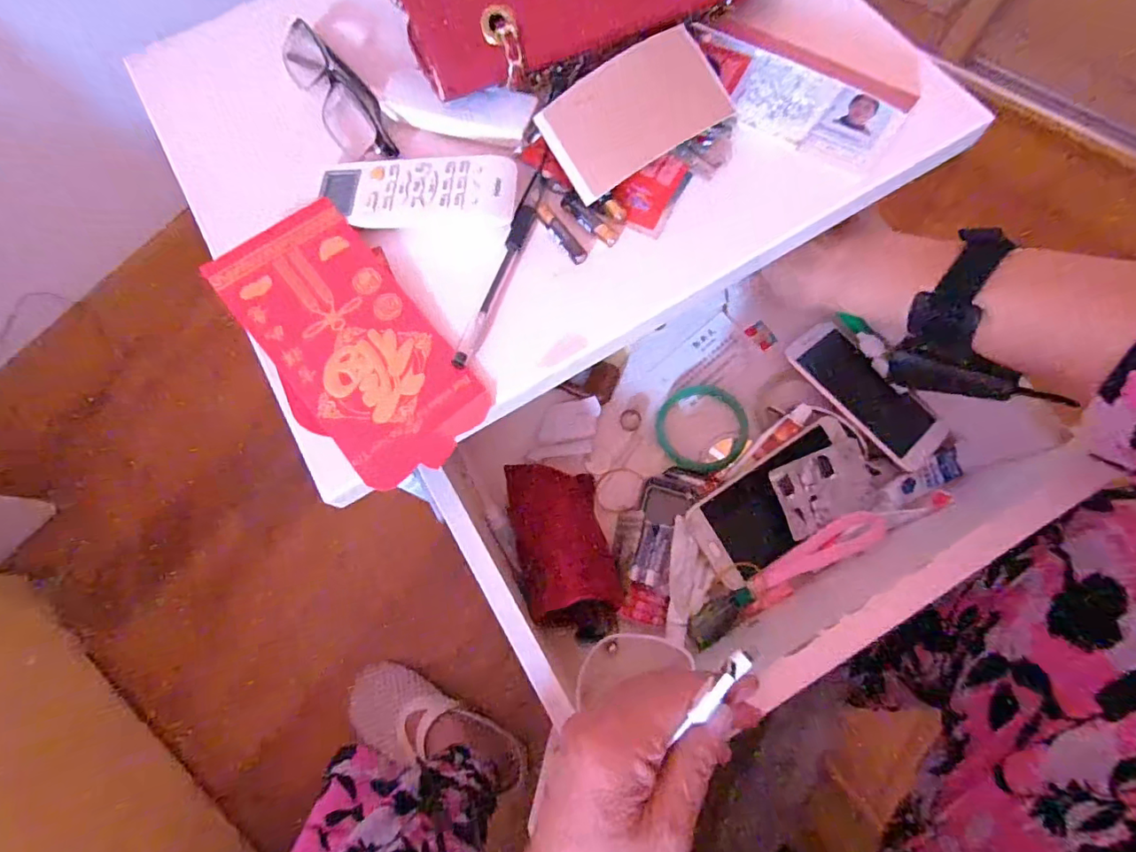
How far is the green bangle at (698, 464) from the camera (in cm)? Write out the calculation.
Edges: (654, 429), (749, 429)
Actual size across the view ≈ 8.1 cm
Size in pixels = 749 − 654 = 95 px
Focal length ≈ 530 px
Depth = focal length × actual size ÷ size in pixels = 530 × 8.1 ÷ 95 = 45.2 cm
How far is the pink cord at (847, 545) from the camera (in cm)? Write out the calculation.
Edges: (743, 607), (944, 491)
Actual size across the view ≈ 17.4 cm
Size in pixels = √((944 − 743)² + (607 − 491)²) = 232 px
Depth = focal length × actual size ÷ size in pixels = 530 × 17.4 ÷ 232 = 39.8 cm
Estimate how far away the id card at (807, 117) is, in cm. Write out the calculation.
Edges: (744, 73), (890, 136)
Actual size across the view ≈ 10.2 cm
Size in pixels = √((890 − 744)² + (136 − 73)²) = 159 px
Depth = focal length × actual size ÷ size in pixels = 530 × 10.2 ÷ 159 = 34.0 cm
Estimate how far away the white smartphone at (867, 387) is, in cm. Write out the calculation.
Edges: (805, 333), (931, 456)
Actual size across the view ≈ 14.4 cm
Size in pixels = √((931 − 805)² + (456 − 333)²) = 176 px
Depth = focal length × actual size ÷ size in pixels = 530 × 14.4 ÷ 176 = 43.4 cm
